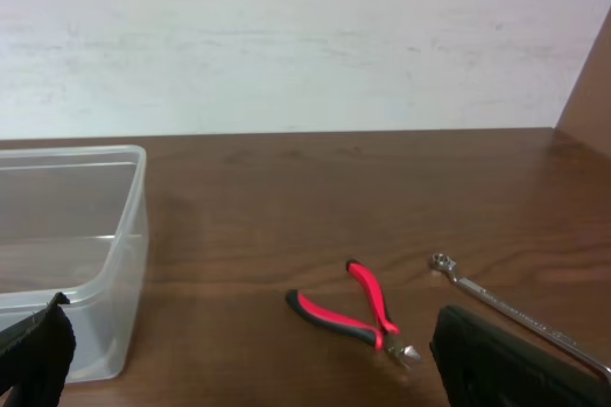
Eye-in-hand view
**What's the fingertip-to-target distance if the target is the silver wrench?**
That's about 313mm.

